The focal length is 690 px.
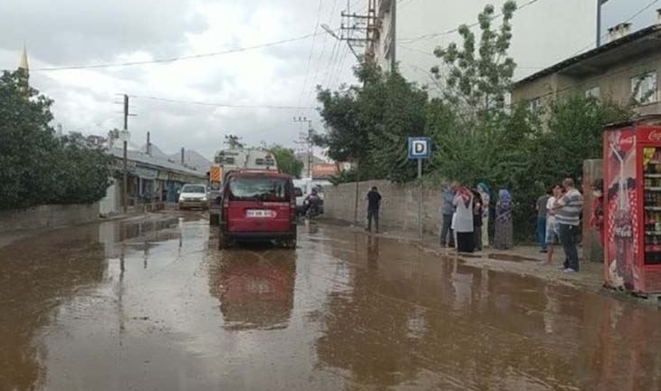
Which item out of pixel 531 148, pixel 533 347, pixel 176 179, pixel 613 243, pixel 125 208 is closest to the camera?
pixel 533 347

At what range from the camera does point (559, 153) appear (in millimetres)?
18230

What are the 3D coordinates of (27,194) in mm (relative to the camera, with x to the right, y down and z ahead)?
(-10491, -47, 24021)

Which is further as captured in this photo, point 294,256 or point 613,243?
point 294,256

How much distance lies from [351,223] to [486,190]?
15488 millimetres

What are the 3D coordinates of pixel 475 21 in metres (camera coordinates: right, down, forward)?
(8.32, -9.98, 39.46)

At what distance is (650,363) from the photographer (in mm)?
6526

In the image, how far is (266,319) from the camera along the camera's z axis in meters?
8.29

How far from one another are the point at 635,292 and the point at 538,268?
3.64 m

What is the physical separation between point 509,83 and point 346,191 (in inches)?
536

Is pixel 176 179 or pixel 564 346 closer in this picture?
pixel 564 346

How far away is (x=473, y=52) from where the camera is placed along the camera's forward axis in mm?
23786

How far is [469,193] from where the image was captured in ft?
52.9

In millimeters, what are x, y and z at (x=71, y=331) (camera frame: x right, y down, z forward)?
(-2827, 1491, 7587)

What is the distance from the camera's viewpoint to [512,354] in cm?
678

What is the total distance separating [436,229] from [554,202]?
25.9 ft

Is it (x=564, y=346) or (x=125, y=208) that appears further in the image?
(x=125, y=208)

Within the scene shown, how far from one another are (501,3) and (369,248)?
2629cm

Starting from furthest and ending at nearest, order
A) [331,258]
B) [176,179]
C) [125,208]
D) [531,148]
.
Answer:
[176,179], [125,208], [531,148], [331,258]

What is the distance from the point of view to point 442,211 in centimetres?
1881

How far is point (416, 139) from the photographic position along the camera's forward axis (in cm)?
1946

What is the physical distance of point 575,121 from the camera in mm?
18161

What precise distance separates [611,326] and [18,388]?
21.2 feet
